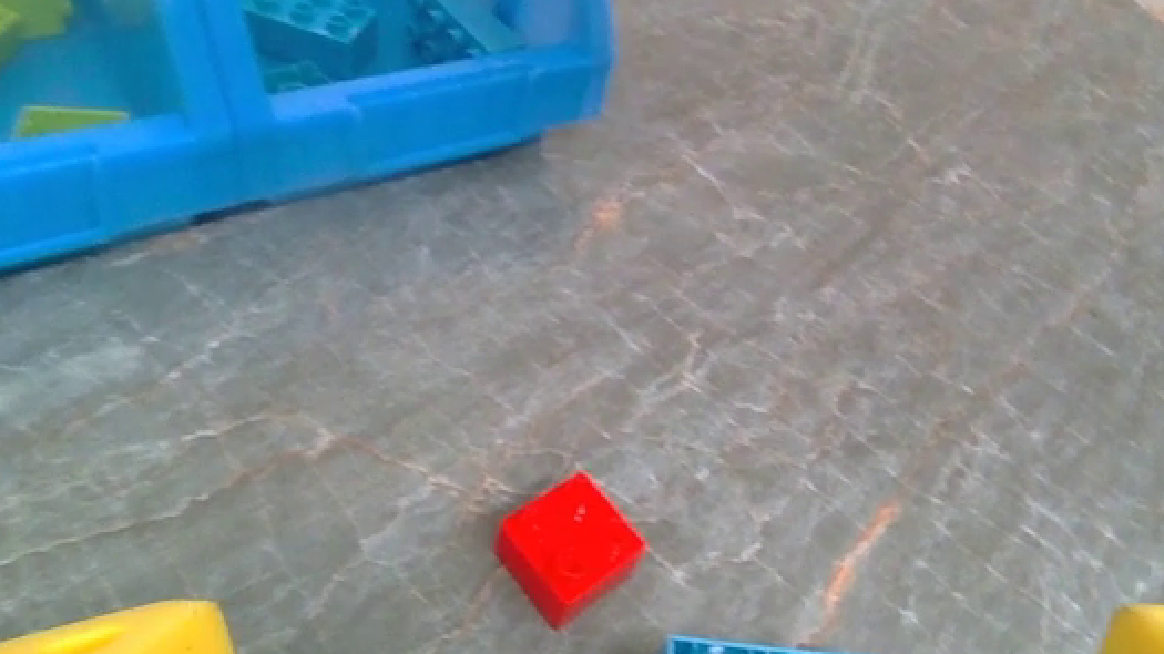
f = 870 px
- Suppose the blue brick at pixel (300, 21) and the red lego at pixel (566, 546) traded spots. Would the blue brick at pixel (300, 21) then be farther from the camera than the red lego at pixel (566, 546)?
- No
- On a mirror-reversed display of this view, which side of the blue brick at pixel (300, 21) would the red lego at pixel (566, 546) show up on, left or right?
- Left
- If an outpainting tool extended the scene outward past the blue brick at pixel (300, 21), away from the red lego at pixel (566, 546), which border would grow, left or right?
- Left
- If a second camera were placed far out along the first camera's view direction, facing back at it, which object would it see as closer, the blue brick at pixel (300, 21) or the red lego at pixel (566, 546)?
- The blue brick
